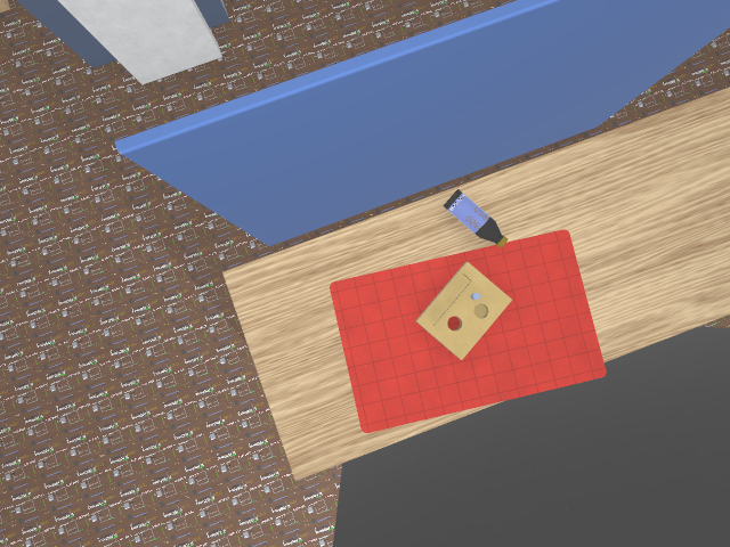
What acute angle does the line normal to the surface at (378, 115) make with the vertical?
~90°
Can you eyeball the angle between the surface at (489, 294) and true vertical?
~90°
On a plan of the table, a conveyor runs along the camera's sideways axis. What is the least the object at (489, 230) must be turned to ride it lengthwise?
~42°
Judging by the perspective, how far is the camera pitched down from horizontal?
~86°
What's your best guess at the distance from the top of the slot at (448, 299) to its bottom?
~1.0 cm
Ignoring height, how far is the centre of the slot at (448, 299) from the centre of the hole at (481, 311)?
~8.6 cm
